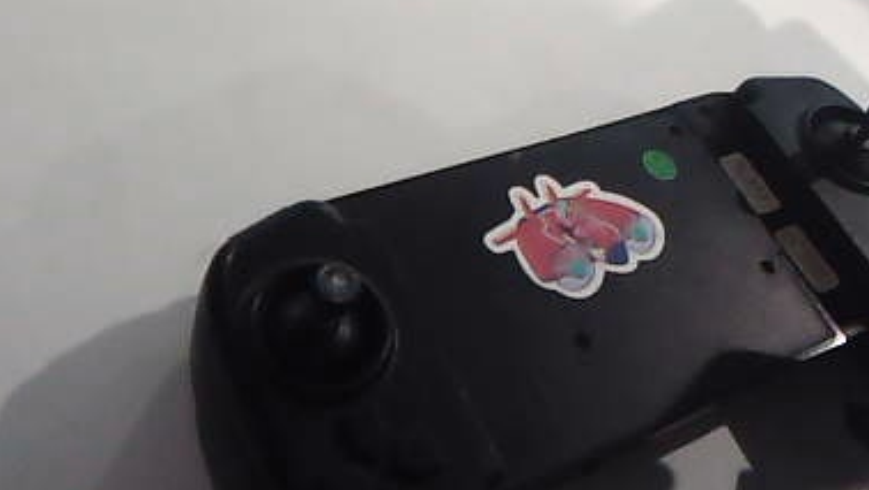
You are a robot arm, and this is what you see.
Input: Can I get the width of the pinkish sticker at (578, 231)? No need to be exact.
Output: Approx. 4 centimeters
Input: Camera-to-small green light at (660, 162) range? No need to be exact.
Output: Approx. 29 centimeters
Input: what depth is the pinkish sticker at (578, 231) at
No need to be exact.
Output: Approx. 27 centimeters
